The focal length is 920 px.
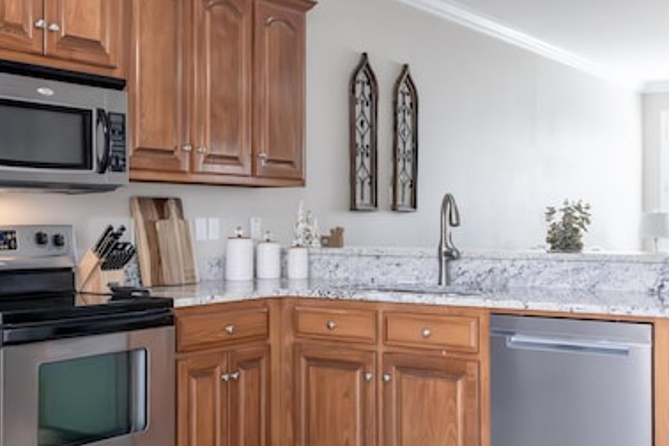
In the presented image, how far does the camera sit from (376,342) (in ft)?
11.9

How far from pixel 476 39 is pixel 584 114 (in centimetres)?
231

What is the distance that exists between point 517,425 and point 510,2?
3.72 meters

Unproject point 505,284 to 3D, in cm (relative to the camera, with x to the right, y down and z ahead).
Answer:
(72, 26, 386)

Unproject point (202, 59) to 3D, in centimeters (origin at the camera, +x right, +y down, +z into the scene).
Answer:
(-56, -70, 395)

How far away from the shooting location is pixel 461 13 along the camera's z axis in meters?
6.36

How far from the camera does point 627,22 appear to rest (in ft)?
22.6

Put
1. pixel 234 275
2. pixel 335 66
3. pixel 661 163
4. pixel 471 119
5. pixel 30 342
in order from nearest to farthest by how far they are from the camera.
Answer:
pixel 30 342
pixel 234 275
pixel 335 66
pixel 471 119
pixel 661 163

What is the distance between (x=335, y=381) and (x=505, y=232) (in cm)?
356

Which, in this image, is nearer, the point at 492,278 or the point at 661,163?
the point at 492,278

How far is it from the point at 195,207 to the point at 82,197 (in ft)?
2.16

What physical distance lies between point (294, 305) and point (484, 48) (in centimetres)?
353

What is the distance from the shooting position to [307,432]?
382 cm

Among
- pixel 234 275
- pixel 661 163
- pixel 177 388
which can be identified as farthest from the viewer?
pixel 661 163

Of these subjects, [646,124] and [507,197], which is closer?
[507,197]

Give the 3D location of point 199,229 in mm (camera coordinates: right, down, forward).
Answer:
(-636, 30, 4320)

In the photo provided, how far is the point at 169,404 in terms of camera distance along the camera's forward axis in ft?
10.8

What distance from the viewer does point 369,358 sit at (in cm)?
364

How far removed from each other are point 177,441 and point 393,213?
2616 millimetres

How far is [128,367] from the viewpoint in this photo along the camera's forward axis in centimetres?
317

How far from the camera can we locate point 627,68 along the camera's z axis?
8982 mm

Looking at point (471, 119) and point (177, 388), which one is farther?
point (471, 119)

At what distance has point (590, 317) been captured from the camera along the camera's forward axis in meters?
3.10
